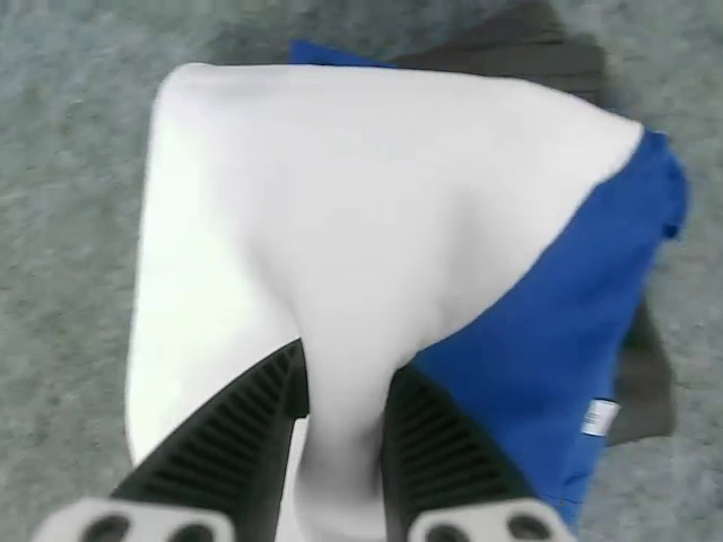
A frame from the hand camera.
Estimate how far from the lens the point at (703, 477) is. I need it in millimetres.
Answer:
223
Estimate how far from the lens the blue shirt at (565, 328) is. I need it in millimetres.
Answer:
178
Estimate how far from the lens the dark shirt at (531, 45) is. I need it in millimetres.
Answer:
198
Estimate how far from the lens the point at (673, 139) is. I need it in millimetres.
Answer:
215
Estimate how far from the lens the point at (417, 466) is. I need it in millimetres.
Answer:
90
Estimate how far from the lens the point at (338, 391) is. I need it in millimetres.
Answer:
126
